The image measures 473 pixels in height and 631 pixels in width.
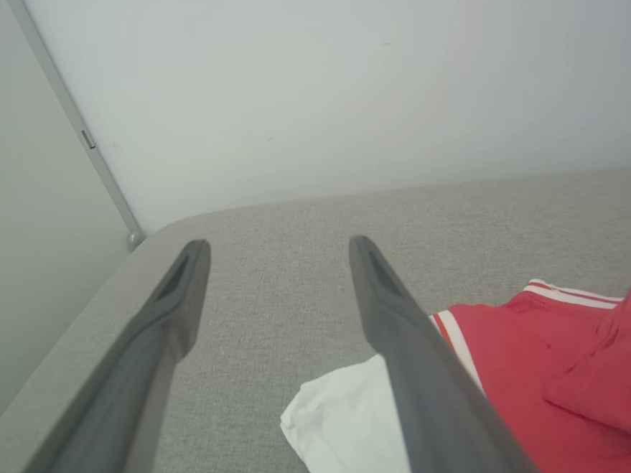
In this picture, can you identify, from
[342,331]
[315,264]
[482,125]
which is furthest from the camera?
[482,125]

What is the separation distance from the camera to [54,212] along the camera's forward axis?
1.831 feet

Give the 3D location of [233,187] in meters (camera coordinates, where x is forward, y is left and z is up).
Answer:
(0.678, 0.161, 0.096)

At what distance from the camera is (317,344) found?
0.275 meters

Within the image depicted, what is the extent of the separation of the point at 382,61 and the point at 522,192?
0.283m

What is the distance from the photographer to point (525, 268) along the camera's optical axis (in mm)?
302

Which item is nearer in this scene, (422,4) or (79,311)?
(422,4)

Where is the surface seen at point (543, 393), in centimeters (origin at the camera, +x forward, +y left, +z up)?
(20.9, -13.2, -9.1)

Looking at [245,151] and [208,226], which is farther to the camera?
[245,151]

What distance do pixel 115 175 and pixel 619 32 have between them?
876mm

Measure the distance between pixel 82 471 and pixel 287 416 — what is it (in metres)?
0.200

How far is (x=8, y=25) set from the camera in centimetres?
47.7

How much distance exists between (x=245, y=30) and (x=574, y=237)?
1.660ft

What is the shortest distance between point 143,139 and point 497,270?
62.3 centimetres

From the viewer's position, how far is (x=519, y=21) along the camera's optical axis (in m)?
0.481

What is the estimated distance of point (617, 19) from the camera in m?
0.467

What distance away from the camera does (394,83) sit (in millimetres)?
544

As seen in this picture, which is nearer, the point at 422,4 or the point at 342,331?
the point at 342,331

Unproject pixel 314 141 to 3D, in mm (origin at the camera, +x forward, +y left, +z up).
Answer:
(609, 3, 167)

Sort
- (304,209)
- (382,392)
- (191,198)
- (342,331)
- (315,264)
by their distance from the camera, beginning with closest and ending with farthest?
(382,392), (342,331), (315,264), (304,209), (191,198)

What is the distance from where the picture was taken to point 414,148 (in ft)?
1.962

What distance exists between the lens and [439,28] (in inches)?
19.53

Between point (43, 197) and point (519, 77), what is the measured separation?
0.769 meters
